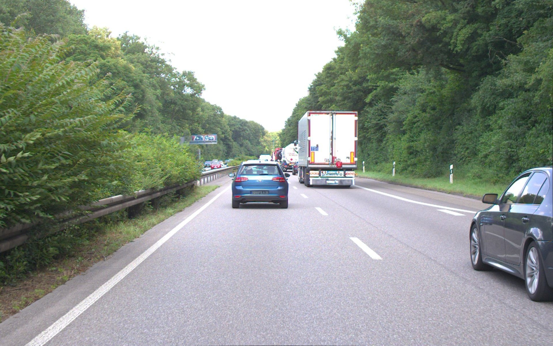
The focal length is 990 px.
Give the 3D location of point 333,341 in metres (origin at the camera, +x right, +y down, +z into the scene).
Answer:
(0.50, 1.44, 8.34)

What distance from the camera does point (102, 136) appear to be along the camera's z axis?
1499cm

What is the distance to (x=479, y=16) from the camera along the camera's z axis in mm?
55563

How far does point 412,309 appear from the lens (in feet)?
33.1

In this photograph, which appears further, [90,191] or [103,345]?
[90,191]

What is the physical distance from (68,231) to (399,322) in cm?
648

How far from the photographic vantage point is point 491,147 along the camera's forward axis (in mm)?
51638

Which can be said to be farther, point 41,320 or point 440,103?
point 440,103

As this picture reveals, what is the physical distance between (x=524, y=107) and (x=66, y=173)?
110 ft

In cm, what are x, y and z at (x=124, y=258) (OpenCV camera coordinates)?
(-228, 134, 1500)

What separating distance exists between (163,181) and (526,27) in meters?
30.7

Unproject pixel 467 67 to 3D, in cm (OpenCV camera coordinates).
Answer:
(1175, -616, 6032)

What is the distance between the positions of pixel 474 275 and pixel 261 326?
15.6ft

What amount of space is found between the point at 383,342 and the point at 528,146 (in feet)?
119

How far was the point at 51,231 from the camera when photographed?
1242 cm

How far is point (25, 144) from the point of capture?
10.2 m

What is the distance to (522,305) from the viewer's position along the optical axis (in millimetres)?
10286

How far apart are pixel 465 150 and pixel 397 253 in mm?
42658

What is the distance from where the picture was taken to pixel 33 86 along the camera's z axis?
36.2 ft

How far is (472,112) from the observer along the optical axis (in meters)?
59.1

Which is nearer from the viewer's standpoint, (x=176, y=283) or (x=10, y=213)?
(x=10, y=213)

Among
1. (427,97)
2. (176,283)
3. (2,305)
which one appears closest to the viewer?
(2,305)

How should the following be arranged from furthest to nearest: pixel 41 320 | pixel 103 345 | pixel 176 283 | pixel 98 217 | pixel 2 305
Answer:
pixel 98 217
pixel 176 283
pixel 2 305
pixel 41 320
pixel 103 345
